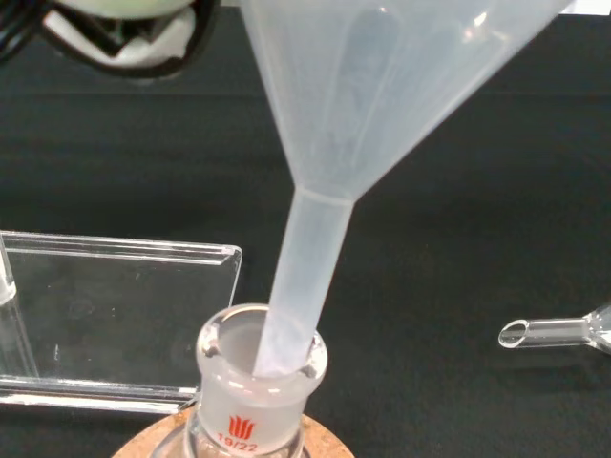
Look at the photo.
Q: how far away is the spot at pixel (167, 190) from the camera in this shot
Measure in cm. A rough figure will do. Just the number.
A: 35
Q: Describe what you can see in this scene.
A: A translucent white plastic funnel sits at an angle with its stem in the open neck of a clear glass vessel, which rests on a round cork-coloured base. A clear rectangular tray or plate is on the left, and a clear glass tube with an angled tip pokes in from the right. The background is a black surface, and part of a dark and pale device shows at the top left.
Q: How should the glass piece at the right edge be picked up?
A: Gently, since thin glass can break.
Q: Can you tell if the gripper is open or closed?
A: No, its jaws aren't clearly visible.
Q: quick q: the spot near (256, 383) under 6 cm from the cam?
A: No.
